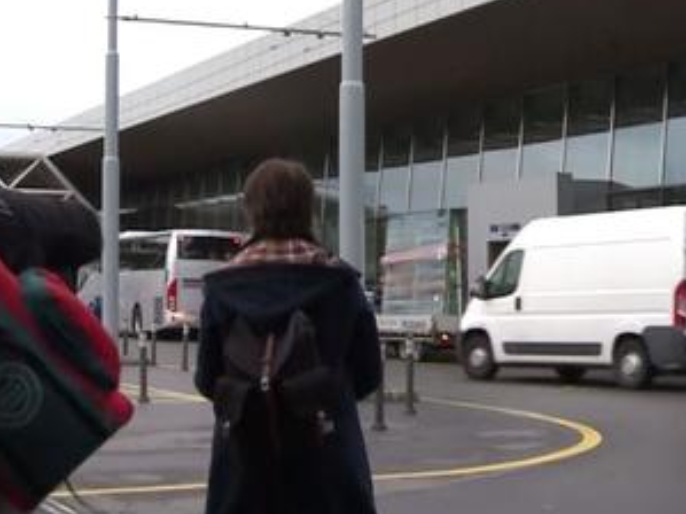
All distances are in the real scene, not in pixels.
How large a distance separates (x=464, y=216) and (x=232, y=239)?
338 inches

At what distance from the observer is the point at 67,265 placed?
3605 millimetres

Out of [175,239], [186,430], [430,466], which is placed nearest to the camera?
[430,466]

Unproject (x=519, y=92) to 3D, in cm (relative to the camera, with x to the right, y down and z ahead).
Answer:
(463, -431, 3618)

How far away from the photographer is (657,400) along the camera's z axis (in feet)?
56.1

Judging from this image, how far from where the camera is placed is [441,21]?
2901 cm

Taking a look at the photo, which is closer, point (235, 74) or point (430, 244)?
point (430, 244)

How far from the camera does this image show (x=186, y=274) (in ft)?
113

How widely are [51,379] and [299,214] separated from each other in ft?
3.75

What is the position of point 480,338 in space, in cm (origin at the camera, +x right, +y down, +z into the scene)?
(211, 125, 2109)

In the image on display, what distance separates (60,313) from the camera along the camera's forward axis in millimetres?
3245

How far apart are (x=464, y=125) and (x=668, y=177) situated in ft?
27.9

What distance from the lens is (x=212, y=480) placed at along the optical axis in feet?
13.4

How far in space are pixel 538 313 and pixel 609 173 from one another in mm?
13677

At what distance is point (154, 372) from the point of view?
2200 cm

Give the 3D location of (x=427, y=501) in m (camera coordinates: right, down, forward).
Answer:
(0.56, 1.61, 8.98)

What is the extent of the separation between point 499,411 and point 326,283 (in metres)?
11.7

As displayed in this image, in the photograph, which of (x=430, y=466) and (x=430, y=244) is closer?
(x=430, y=466)

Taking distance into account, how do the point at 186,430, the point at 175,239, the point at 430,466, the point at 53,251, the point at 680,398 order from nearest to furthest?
the point at 53,251
the point at 430,466
the point at 186,430
the point at 680,398
the point at 175,239

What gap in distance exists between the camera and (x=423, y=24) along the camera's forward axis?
2928 cm

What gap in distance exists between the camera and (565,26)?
28914 millimetres

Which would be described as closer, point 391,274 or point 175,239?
point 391,274

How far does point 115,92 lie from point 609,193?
12762 millimetres
